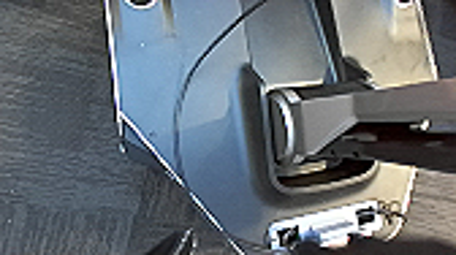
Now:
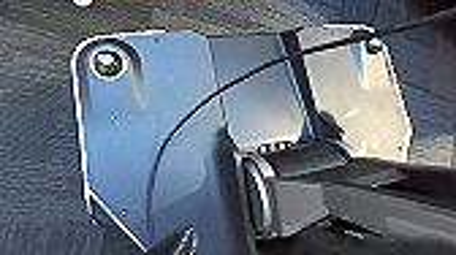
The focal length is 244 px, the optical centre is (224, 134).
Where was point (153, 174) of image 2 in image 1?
[180, 101]
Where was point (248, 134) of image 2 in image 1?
[272, 75]
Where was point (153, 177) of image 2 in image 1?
[180, 103]
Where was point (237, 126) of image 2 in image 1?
[261, 66]
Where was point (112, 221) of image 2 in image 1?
[142, 142]
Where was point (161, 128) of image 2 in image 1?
[187, 59]
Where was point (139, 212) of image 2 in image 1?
[166, 136]
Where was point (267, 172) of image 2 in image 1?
[294, 99]
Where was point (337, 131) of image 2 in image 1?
[362, 73]
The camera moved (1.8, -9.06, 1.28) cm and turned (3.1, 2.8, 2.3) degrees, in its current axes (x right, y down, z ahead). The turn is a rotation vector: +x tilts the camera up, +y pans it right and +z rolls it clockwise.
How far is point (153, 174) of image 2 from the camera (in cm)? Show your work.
Same point in image 1: (180, 101)
Lens distortion: small
Corrected for the turn = (180, 101) rotated by (-3.1, -2.8, -2.3) degrees = (167, 116)
Parallax in y = 116 − 174 = -58 px
Pixels from centre = 116 − 134 = -18 px
Depth = (focal length × move down − pixels from centre × move ahead) / parallax = (244 × (-9.06) − (-18) × 1.28) / (-58) = (-2210.64 − (-23.04)) / (-58) = -2187.6 / (-58) = 37.7 cm
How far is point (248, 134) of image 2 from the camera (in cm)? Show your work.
Same point in image 1: (272, 75)
Lens distortion: small
Corrected for the turn = (272, 75) rotated by (-3.1, -2.8, -2.3) degrees = (257, 88)
Parallax in y = 88 − 134 = -46 px
Pixels from centre = 88 − 134 = -46 px
Depth = (focal length × move down − pixels from centre × move ahead) / parallax = (244 × (-9.06) − (-46) × 1.28) / (-46) = (-2210.64 − (-58.88)) / (-46) = -2151.76 / (-46) = 46.8 cm
